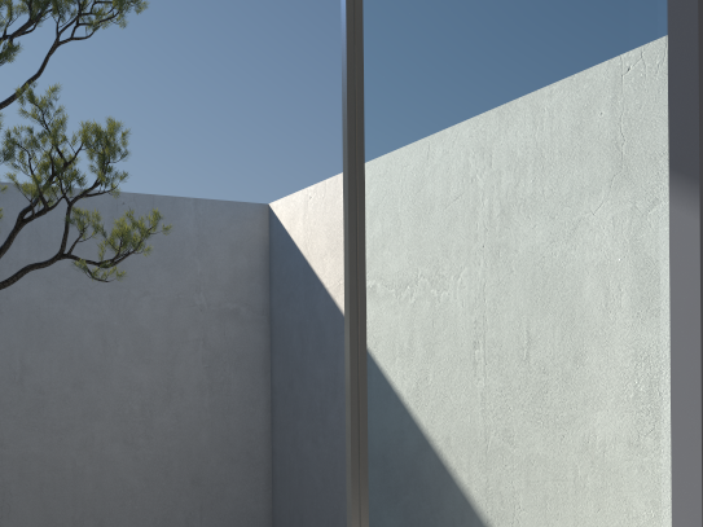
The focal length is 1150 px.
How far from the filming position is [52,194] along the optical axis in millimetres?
4413

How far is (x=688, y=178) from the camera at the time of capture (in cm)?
287

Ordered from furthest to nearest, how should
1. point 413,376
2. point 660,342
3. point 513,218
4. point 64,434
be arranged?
point 64,434 → point 660,342 → point 513,218 → point 413,376

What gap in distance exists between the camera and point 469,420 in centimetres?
258

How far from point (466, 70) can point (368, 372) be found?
73cm

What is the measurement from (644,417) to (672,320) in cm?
25

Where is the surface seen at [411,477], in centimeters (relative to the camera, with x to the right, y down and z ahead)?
(13, 47, 248)

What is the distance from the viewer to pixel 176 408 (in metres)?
8.38

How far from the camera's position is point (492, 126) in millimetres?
2704

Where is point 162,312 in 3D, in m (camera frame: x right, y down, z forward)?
(-1.39, 0.36, 8.43)

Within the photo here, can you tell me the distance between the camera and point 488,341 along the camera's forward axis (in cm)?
263

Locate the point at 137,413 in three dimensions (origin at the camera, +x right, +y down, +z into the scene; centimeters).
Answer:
(-156, 108, 823)

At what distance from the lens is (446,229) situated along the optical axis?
261 centimetres

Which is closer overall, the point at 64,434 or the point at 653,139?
the point at 653,139

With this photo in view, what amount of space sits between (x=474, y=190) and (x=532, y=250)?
204mm

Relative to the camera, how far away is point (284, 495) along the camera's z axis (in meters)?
8.47

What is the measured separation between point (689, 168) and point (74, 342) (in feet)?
19.5

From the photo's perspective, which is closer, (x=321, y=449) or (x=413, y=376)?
(x=413, y=376)

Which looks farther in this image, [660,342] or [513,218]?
[660,342]

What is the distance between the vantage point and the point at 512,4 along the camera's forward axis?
277cm

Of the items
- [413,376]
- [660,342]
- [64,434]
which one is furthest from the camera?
[64,434]

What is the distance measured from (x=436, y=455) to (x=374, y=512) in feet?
0.66

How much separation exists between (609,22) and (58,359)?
588cm
